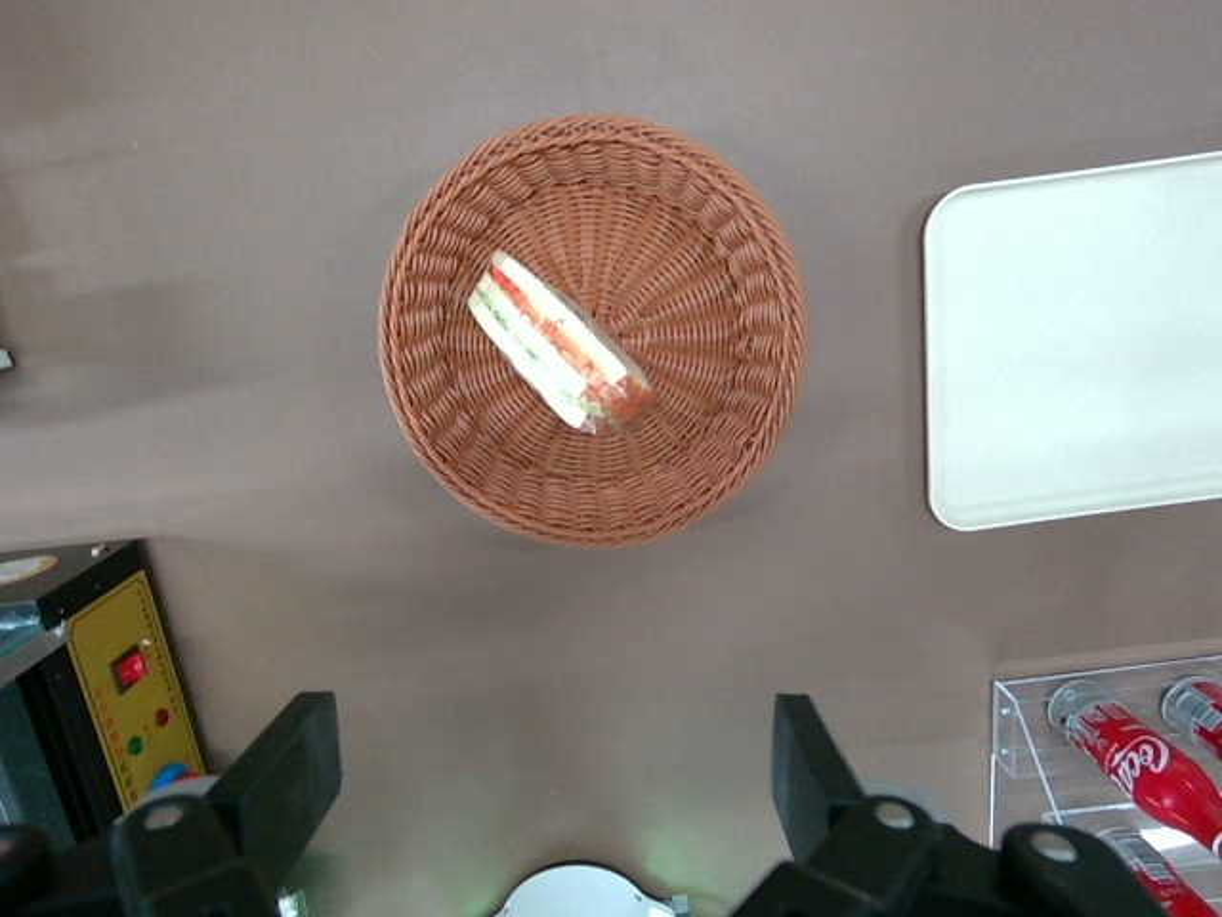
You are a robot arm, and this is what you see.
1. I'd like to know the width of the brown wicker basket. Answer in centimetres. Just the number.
29.0
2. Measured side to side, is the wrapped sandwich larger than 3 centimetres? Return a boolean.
true
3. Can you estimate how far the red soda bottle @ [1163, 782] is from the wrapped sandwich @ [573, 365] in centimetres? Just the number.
51.2
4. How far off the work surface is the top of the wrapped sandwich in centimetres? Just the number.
12.9
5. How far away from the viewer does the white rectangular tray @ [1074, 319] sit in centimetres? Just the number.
56.3
